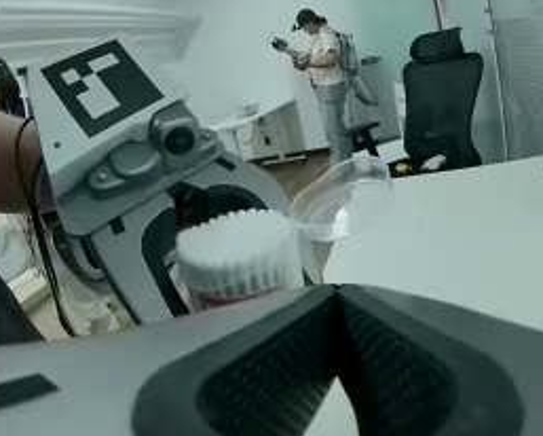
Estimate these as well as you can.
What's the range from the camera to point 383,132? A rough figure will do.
3.2 metres
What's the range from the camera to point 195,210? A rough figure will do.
0.2 metres
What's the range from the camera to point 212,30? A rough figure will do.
3.4 metres
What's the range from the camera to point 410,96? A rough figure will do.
1.5 metres
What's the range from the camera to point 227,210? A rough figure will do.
0.2 metres
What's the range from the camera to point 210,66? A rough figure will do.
3.6 metres
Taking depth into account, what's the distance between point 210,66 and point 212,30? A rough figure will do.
0.4 metres
